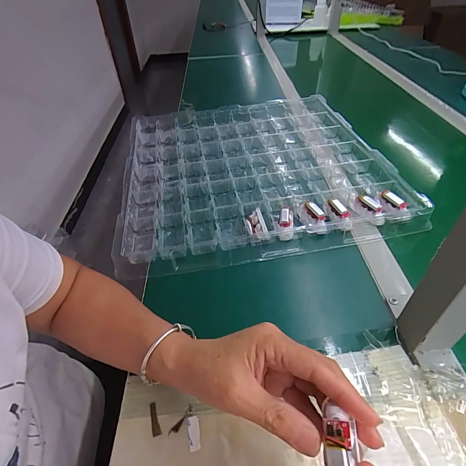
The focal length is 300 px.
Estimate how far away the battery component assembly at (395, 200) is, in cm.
46.4
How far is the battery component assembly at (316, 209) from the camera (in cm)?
45.8
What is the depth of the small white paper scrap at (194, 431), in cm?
27.5
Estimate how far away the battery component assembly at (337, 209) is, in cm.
46.0
